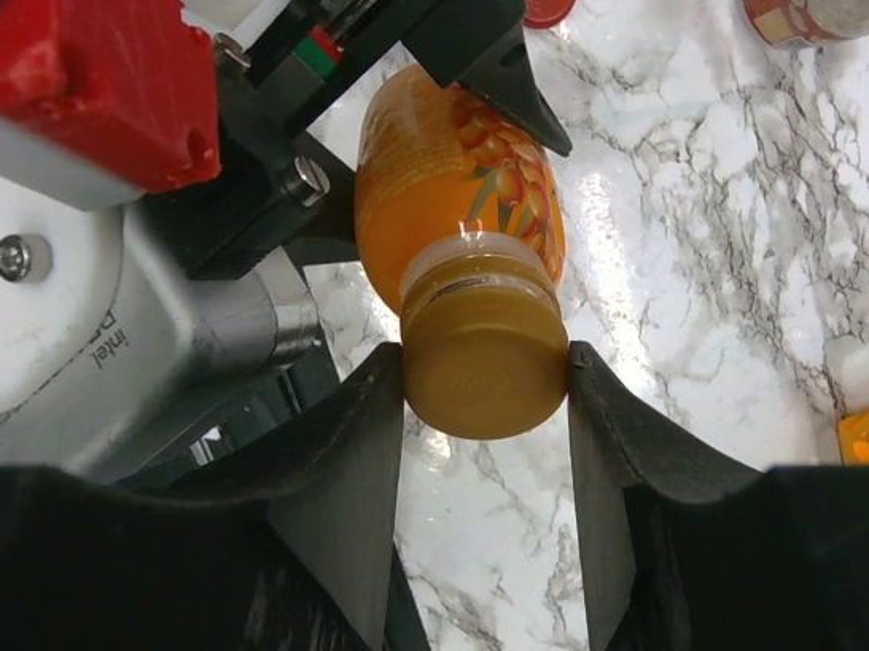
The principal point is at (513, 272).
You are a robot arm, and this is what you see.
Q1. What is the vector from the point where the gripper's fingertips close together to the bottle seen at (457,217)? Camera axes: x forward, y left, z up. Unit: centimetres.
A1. (0.8, 0.8, 3.3)

